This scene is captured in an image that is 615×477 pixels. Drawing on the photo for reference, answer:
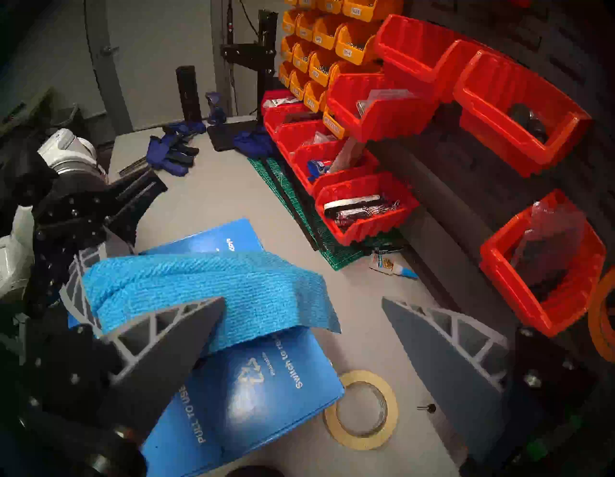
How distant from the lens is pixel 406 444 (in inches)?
12.07

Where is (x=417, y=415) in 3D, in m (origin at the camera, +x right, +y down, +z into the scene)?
(0.189, 0.296, 0.336)

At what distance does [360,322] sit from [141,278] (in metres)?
0.40

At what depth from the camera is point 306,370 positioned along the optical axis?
0.16m

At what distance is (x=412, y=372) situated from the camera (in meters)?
0.38

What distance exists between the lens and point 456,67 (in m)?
0.19

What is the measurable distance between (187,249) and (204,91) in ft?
7.88

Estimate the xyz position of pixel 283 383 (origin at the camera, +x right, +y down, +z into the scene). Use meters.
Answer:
(-0.014, 0.102, 0.153)

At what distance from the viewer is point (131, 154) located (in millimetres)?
654

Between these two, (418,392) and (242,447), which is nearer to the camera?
(242,447)

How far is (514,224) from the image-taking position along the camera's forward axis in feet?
0.58

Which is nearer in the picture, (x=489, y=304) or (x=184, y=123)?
(x=489, y=304)

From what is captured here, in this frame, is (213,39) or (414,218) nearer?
(414,218)

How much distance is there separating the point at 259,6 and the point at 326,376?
1.64 m

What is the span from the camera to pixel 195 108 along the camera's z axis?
2.420ft

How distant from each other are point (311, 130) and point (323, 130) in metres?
0.03

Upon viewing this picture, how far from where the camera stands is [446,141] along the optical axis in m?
0.36

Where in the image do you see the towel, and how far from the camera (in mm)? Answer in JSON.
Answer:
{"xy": [212, 287], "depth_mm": 126}
